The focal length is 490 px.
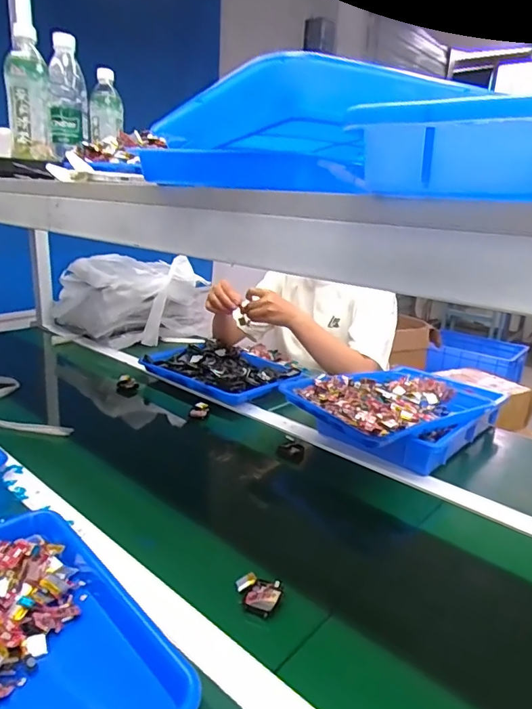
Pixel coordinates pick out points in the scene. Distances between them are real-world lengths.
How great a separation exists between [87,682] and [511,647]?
3.022 feet

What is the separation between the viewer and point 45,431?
888mm

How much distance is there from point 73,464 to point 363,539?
0.882 metres

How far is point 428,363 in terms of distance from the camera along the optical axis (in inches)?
105.07

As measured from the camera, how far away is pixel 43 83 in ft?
2.398

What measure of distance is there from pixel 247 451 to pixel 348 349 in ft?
1.095

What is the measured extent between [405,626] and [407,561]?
0.466ft

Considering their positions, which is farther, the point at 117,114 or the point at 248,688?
the point at 117,114

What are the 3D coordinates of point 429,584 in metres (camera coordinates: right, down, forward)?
(0.366, 0.515, 1.108)

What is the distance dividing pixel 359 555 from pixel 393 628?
17.4cm

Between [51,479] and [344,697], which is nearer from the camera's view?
[344,697]

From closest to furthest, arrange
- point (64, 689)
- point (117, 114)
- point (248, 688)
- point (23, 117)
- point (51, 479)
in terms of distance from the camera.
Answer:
point (64, 689) → point (248, 688) → point (23, 117) → point (117, 114) → point (51, 479)

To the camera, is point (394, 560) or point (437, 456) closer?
point (437, 456)

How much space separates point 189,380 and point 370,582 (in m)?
0.626

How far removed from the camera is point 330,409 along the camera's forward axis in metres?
0.799

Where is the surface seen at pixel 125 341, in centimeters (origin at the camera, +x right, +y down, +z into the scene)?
(-37.5, -3.4, 132.1)

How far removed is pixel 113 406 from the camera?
1326mm

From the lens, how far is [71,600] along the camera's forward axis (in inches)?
19.60

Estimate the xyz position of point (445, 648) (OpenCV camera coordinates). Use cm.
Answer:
(38.7, 63.6, 107.1)

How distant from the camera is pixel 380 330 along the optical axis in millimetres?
1161

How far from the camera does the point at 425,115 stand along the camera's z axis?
0.794 ft

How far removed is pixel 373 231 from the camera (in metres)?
0.301

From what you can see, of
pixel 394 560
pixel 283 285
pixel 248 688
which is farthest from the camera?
pixel 283 285
